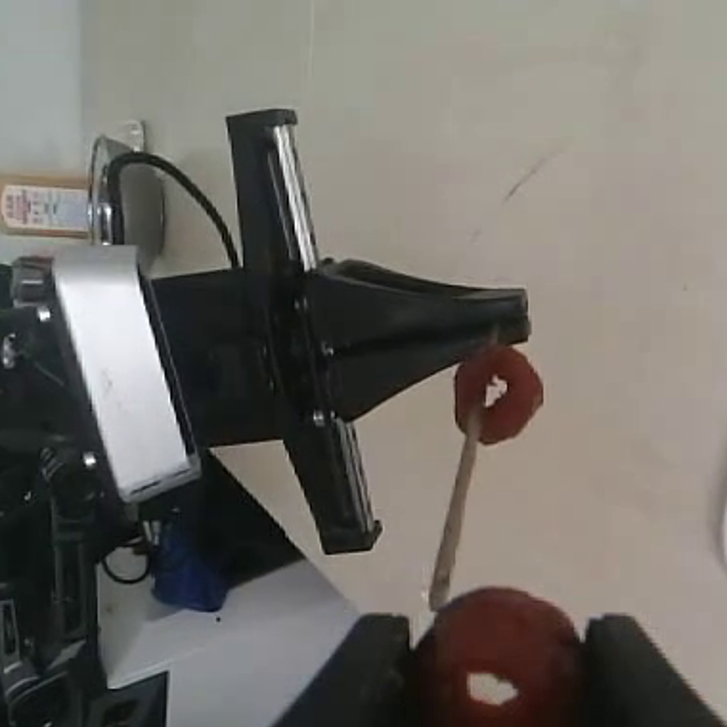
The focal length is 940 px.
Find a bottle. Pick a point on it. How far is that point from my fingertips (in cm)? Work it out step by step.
Where the fingertips would meet: at (489, 673), depth ≈ 12.0 cm
Bottle: at (27, 205), depth ≈ 143.4 cm
Ahead = object depth - fingertip depth = 143.4 - 12.0 = 131.4 cm
Right of the fingertips ≈ -70.2 cm
Down from the fingertips ≈ -35.9 cm
Distance = √(ahead² + right² + down²) = √(131.4² + (-70.2)² + (-35.9)²) = 153.2 cm
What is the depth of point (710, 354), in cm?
42.0
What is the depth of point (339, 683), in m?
0.10
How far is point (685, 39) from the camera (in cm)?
43.0
